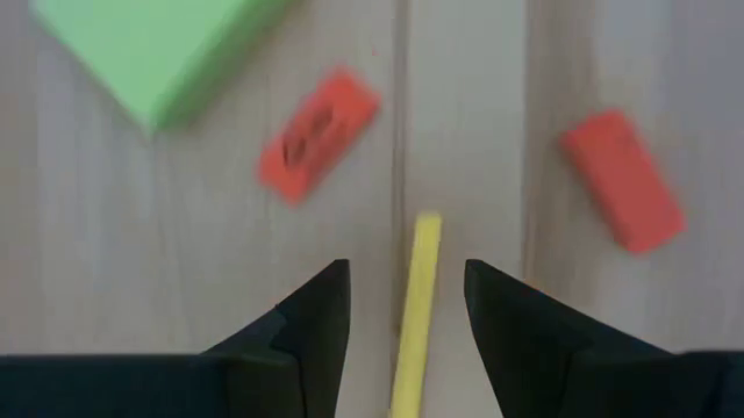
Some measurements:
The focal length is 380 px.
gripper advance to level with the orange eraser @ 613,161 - 1.2 inches.
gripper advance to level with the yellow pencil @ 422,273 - 0.9 inches.
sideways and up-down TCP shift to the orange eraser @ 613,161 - Right: 2.8 inches, up: 1.1 inches.
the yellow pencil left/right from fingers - Right: 0.3 inches.
